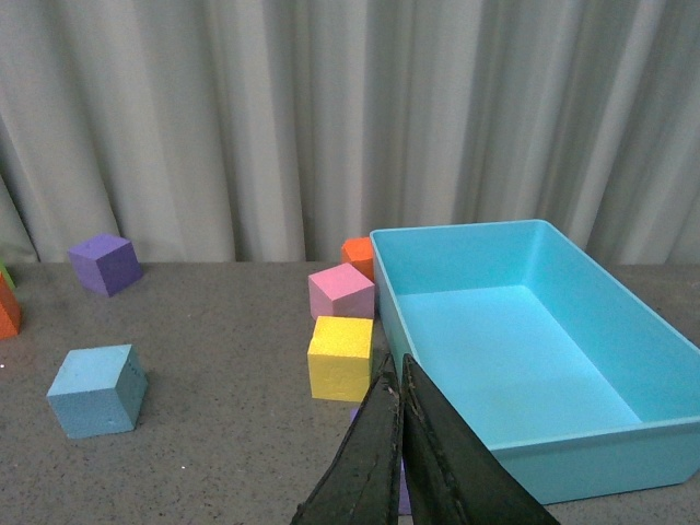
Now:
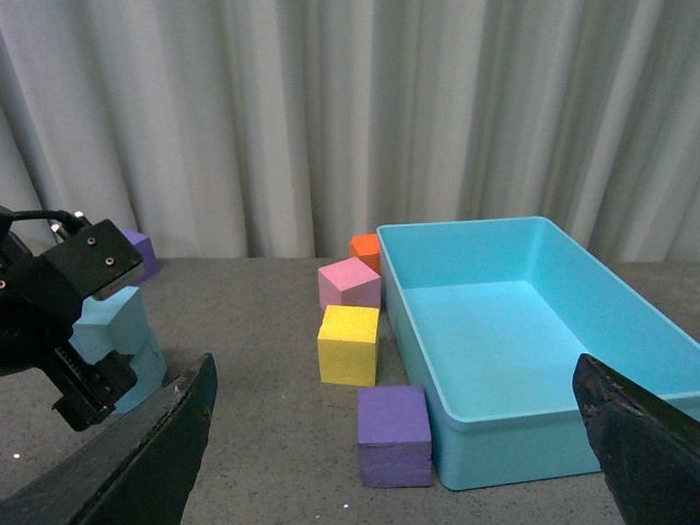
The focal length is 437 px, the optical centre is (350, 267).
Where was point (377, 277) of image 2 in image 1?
[371, 284]
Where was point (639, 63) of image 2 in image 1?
[642, 60]
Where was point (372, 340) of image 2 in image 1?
[365, 355]
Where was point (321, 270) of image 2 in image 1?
[311, 277]
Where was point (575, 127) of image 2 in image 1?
[575, 125]
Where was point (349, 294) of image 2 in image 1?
[341, 303]
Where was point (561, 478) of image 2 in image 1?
[566, 503]
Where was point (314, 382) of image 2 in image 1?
[304, 398]
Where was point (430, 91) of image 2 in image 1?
[425, 88]
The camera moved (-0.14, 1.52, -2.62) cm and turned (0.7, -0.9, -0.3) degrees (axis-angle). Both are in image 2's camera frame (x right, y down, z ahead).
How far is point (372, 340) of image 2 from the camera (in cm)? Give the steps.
Same point in image 1: (365, 355)
Lens distortion: small
Corrected for the turn = (365, 355) rotated by (-0.7, 0.9, 0.3) degrees = (371, 361)
Shift in y = 361 - 340 = 21 px
Pixels from centre = 361 - 267 = 94 px
Depth = (focal length * move down - pixels from centre * move ahead) / shift = (437 * 1.52 - 94 * (-2.62)) / 21 = (664.24 - (-246.28)) / 21 = 910.52 / 21 = 43.4 cm
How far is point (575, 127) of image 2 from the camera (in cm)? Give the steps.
Same point in image 1: (575, 125)
Lens distortion: small
Corrected for the turn = (575, 125) rotated by (-0.7, 0.9, 0.3) degrees = (584, 131)
Shift in x = 584 - 575 = 9 px, too small to triangulate
Depth: about 65.0 cm
